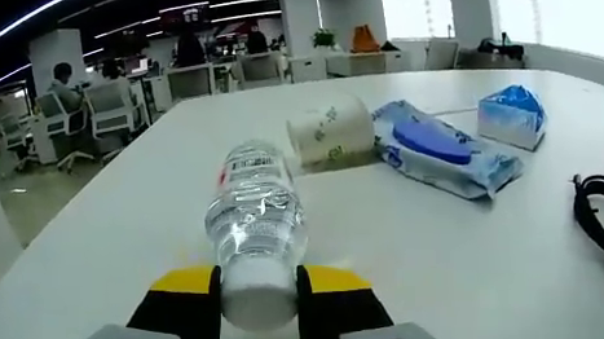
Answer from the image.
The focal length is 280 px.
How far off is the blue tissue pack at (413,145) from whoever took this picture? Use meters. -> Its depth is about 0.263 m.
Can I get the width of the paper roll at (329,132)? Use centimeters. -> About 6.0 cm across.
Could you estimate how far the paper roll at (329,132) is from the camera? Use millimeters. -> Close to 283 mm.
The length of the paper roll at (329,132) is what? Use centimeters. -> around 9.1 cm
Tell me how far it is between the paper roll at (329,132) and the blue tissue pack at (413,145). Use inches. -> Best guess: 3.7 in.
